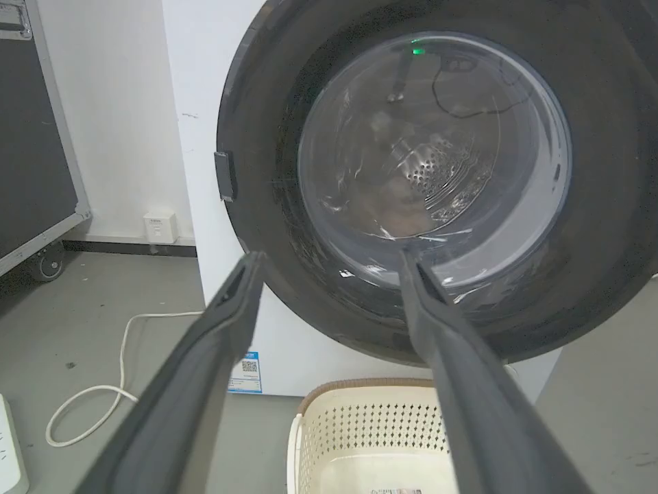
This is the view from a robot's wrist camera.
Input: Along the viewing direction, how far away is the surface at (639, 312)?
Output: 93.0 centimeters or so.
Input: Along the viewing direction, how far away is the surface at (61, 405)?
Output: 66.8 centimeters or so.
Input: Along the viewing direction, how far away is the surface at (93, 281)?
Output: 105.4 centimeters or so.
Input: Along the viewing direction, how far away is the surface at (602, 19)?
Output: 29.4 centimeters or so.
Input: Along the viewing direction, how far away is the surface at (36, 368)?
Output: 75.0 centimeters or so.
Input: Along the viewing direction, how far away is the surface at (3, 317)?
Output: 90.0 centimeters or so.
